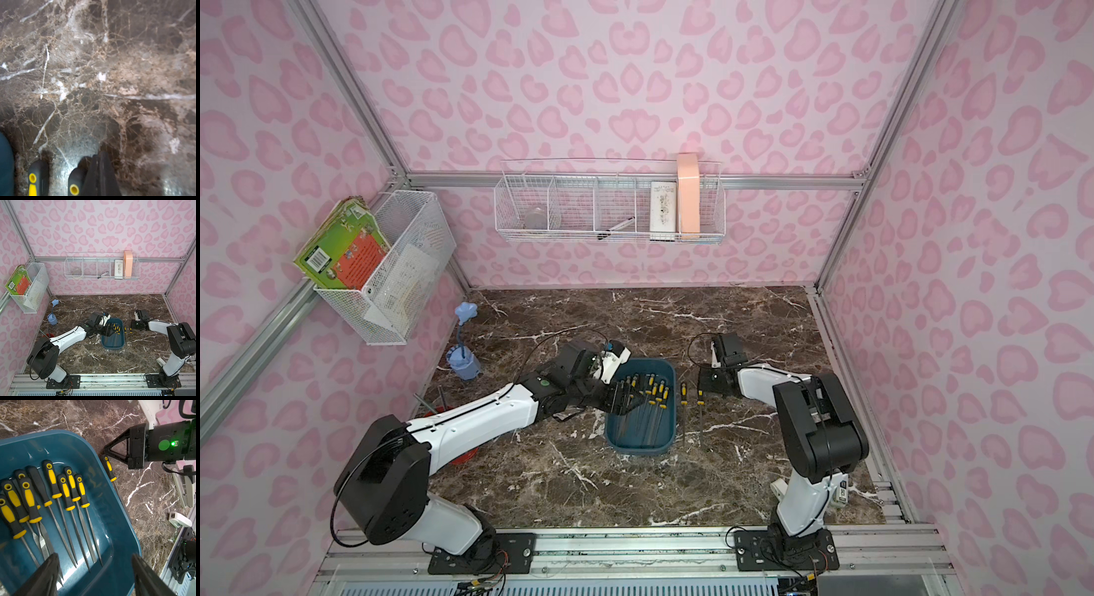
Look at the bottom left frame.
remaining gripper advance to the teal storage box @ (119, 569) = 5.8 cm
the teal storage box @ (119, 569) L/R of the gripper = right
